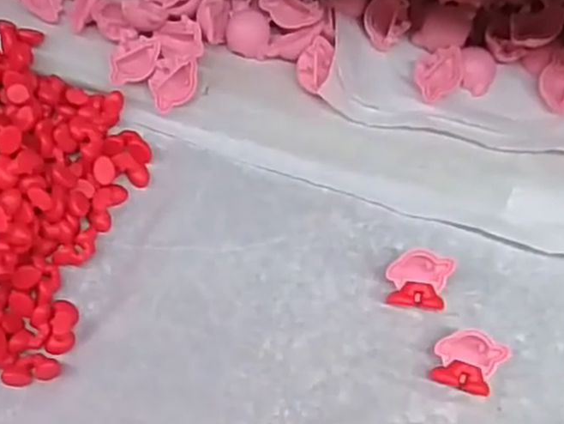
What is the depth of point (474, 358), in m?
0.373
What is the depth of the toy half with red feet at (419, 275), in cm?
39.6
